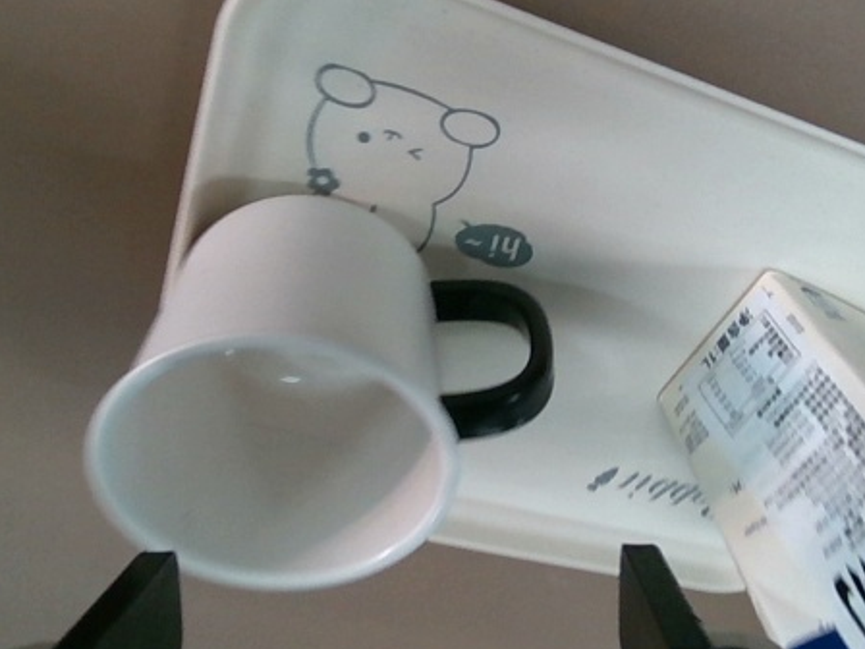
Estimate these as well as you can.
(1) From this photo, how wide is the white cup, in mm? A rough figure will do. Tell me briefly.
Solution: Side to side, the width of the white cup is about 91 millimetres.
